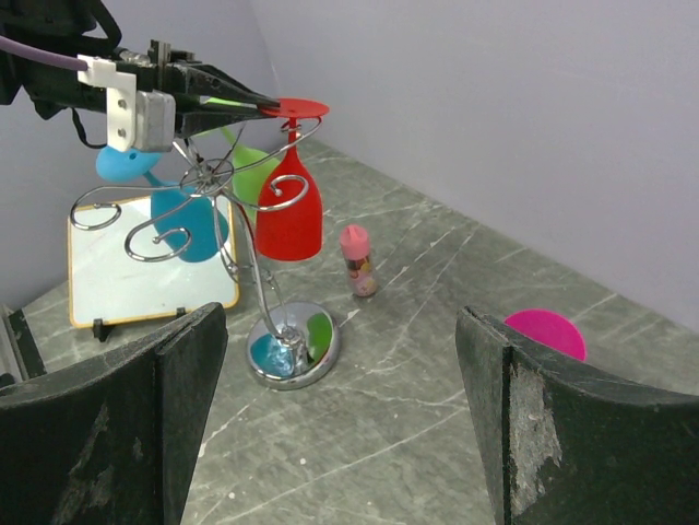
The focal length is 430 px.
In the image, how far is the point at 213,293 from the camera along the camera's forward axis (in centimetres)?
70.7

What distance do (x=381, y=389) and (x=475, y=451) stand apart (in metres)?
0.142

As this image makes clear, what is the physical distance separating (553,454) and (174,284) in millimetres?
721

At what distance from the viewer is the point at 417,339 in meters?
0.632

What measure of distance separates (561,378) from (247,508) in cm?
54.1

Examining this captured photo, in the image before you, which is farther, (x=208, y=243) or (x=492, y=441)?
(x=208, y=243)

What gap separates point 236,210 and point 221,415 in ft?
0.995

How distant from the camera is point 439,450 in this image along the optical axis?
52.3 cm

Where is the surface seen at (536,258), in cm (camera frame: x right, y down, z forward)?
(29.0, -0.1, 69.4)

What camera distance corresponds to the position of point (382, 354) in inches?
24.57

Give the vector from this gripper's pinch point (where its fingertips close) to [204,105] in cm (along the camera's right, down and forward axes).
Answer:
(-13.4, -15.4, 23.3)

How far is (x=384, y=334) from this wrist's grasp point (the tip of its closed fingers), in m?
0.508

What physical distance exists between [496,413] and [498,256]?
0.633 m

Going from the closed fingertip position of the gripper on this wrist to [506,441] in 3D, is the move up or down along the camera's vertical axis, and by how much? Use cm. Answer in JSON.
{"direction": "down", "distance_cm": 2.8}

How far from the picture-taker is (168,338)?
0.105 meters

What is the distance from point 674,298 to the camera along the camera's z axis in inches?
22.13

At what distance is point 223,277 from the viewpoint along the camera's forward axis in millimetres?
709

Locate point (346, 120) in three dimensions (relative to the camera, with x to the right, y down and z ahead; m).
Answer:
(-0.023, -0.289, 0.895)

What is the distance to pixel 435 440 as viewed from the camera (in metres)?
0.532

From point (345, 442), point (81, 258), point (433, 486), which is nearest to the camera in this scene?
point (433, 486)

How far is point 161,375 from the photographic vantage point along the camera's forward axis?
96mm

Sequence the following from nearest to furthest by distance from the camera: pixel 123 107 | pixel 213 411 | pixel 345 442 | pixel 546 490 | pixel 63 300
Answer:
pixel 546 490 → pixel 123 107 → pixel 345 442 → pixel 213 411 → pixel 63 300

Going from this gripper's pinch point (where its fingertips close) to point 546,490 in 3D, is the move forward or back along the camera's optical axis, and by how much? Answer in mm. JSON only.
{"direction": "back", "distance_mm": 66}

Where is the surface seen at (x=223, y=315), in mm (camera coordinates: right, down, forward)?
(-46, 19, 146)

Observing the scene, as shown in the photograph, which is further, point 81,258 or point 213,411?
point 81,258

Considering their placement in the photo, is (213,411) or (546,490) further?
(213,411)

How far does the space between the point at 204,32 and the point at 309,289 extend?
1.830ft
